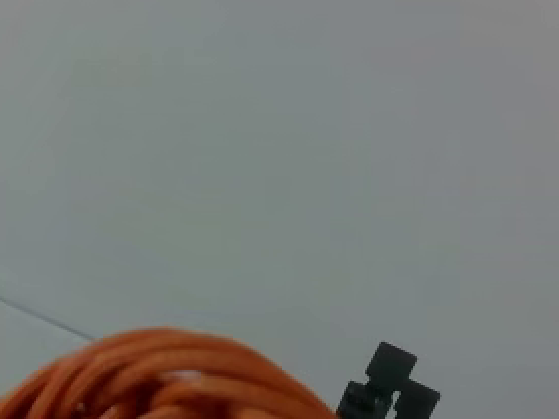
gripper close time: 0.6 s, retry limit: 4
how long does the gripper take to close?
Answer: 0.6 seconds
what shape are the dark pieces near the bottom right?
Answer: they're blocky, with squarish ends.
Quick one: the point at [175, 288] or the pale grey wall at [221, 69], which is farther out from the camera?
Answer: the point at [175, 288]
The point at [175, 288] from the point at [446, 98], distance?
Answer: ~24.2 centimetres
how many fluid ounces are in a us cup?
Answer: 8 fluid ounces
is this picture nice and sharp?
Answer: no, it's rather soft and blurry.
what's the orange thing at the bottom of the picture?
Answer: it looks like a bundle of thick, rope-like strands, maybe a coiled cable or a woven rim.
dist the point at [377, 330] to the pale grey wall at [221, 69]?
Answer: ~18.3 centimetres
